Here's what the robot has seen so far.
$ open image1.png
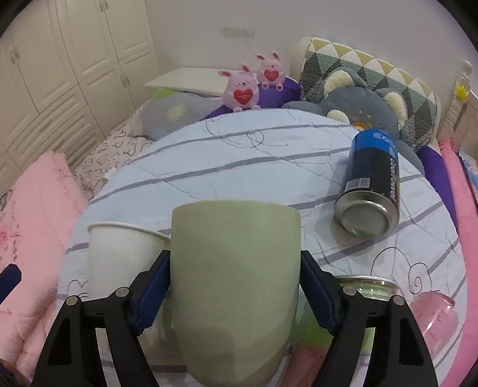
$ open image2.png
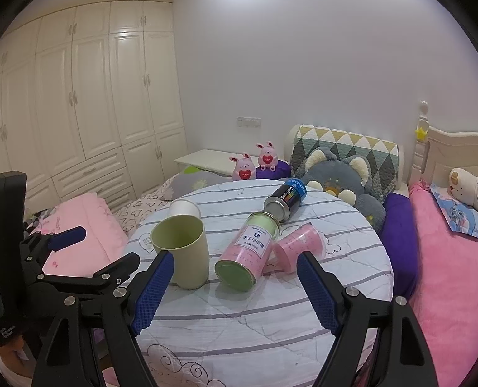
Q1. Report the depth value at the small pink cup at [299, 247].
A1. 10.8 inches

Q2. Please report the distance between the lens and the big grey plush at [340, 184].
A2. 33.8 inches

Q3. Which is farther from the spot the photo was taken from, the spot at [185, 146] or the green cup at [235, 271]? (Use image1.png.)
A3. the spot at [185, 146]

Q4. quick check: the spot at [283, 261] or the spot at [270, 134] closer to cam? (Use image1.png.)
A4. the spot at [283, 261]

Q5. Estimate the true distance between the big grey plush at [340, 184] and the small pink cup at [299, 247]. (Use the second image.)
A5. 28.7 inches

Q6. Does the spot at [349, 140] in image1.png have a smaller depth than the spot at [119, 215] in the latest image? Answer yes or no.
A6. yes

